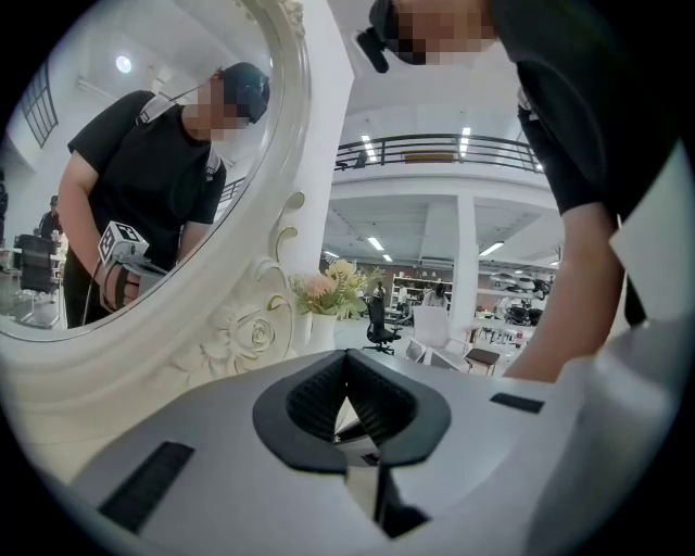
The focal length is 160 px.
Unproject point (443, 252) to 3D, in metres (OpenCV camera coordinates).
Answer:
(2.533, -0.586, 3.892)

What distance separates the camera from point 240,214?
0.527 ft

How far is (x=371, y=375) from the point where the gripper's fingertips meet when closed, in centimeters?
3.2

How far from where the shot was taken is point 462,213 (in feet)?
5.875

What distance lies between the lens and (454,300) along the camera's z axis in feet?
5.805

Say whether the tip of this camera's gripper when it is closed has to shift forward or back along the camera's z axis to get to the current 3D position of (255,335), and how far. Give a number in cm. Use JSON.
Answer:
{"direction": "forward", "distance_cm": 7.6}

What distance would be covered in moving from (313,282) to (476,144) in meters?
3.546

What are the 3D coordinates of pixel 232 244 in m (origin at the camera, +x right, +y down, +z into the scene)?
(-0.123, -0.032, 0.155)

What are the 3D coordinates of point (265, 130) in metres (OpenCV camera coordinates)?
(-0.122, -0.218, 0.184)

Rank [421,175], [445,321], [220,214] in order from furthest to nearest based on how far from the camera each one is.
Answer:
[421,175] > [445,321] > [220,214]

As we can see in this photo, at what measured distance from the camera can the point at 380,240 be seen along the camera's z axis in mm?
4414

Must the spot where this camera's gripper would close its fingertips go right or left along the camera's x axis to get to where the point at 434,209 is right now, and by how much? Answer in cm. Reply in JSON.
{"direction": "right", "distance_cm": 149.3}

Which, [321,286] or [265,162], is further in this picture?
[321,286]

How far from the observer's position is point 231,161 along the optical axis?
0.159 metres

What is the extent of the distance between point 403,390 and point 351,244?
4512 mm

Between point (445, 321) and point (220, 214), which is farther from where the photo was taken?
point (445, 321)

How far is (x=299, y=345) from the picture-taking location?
1.014 feet

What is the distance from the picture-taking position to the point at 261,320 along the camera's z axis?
0.198 meters

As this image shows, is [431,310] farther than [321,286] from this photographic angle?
Yes

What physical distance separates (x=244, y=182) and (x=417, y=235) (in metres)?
4.322

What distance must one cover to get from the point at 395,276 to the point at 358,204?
7.839ft

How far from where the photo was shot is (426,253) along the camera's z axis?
4.051m

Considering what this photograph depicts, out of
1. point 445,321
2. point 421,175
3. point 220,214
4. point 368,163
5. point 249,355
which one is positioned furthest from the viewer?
point 368,163

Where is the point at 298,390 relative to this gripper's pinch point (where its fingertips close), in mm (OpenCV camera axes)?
(-30, -1, -47)

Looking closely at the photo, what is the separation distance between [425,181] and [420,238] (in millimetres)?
2112

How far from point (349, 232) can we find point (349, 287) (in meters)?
3.892

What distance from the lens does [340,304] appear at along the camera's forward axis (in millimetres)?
323
